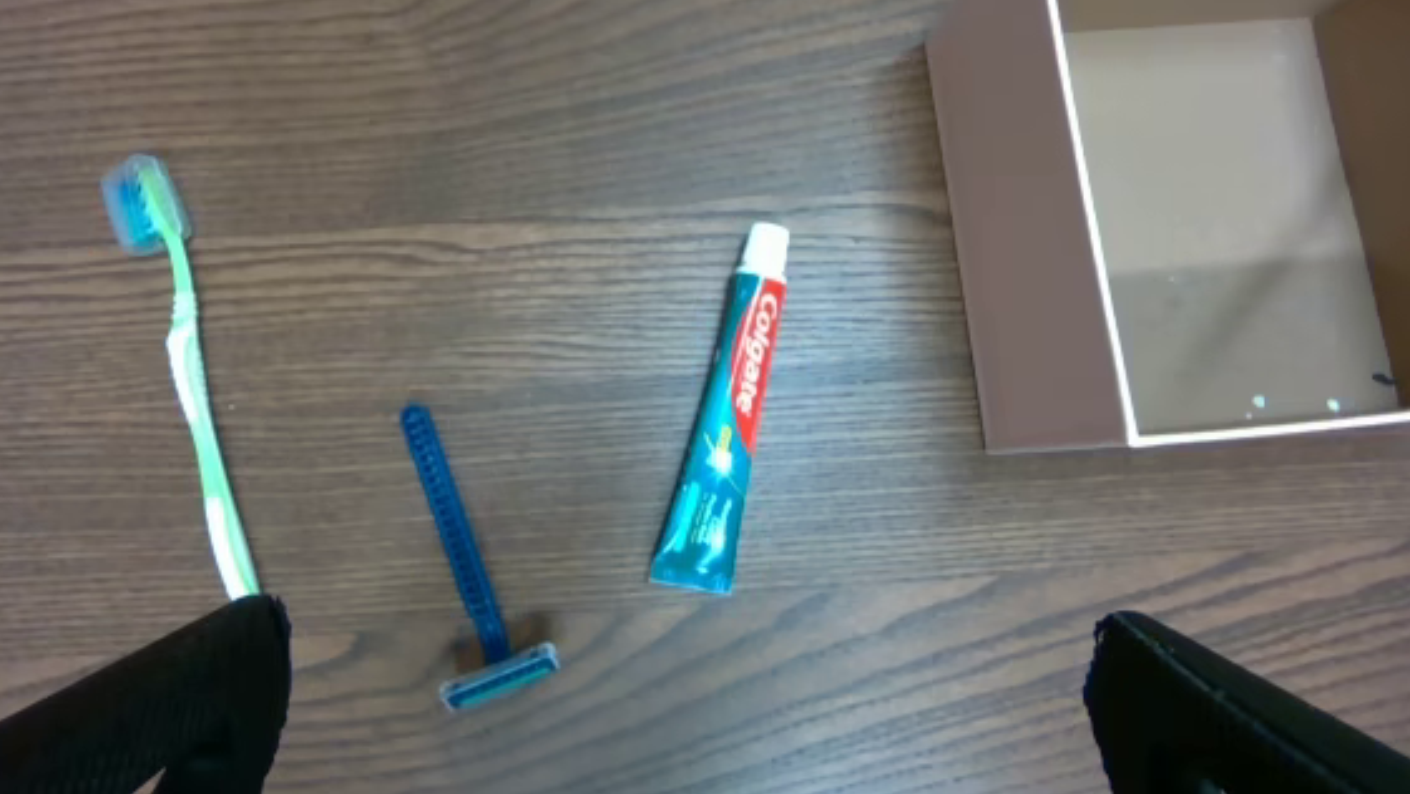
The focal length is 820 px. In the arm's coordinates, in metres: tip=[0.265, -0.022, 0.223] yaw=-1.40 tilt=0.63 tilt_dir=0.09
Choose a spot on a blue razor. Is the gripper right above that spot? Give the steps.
Blue razor: at (521, 669)
Where the gripper would land: (656, 532)
Gap right in the picture ≈ -0.049 m
Gap up in the picture ≈ -0.049 m
Picture right, in the arm's axes = (cos(yaw), sin(yaw)) = (cos(-1.40), sin(-1.40)) = (0.170, -0.985)
Picture up, in the arm's axes = (-sin(yaw), cos(yaw)) = (0.985, 0.170)
Move = gap right × picture right + gap up × picture up = -0.049 × (0.170, -0.985) + (-0.049) × (0.985, 0.170) = (-0.057, 0.040) m
New position = tip + move = (0.265, -0.022) + (-0.057, 0.040) = (0.208, 0.018) m
Distance to move = √((-0.057)² + 0.040²) = 0.070 m
Lined up (within 0.02 m)? 0.070 ≥ 0.02, so no
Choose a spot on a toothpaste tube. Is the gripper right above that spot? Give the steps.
Toothpaste tube: at (694, 561)
Where the gripper would land: (656, 532)
Gap right in the picture ≈ 0.014 m
Gap up in the picture ≈ -0.011 m
Picture right, in the arm's axes = (cos(yaw), sin(yaw)) = (cos(-1.40), sin(-1.40)) = (0.170, -0.985)
Picture up, in the arm's axes = (-sin(yaw), cos(yaw)) = (0.985, 0.170)
Move = gap right × picture right + gap up × picture up = 0.014 × (0.170, -0.985) + (-0.011) × (0.985, 0.170) = (-0.008, -0.016) m
New position = tip + move = (0.265, -0.022) + (-0.008, -0.016) = (0.257, -0.038) m
Distance to move = √((-0.008)² + (-0.016)²) = 0.018 m
Lined up (within 0.02 m)? 0.018 < 0.02, so yes
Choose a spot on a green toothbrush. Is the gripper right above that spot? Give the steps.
Green toothbrush: at (142, 194)
Where the gripper would land: (656, 532)
Gap right in the picture ≈ -0.208 m
Gap up in the picture ≈ 0.129 m
Picture right, in the arm's axes = (cos(yaw), sin(yaw)) = (cos(-1.40), sin(-1.40)) = (0.170, -0.985)
Picture up, in the arm's axes = (-sin(yaw), cos(yaw)) = (0.985, 0.170)
Move = gap right × picture right + gap up × picture up = -0.208 × (0.170, -0.985) + 0.129 × (0.985, 0.170) = (0.092, 0.227) m
New position = tip + move = (0.265, -0.022) + (0.092, 0.227) = (0.357, 0.205) m
Distance to move = √(0.092² + 0.227²) = 0.245 m
Lined up (within 0.02 m)? 0.245 ≥ 0.02, so no
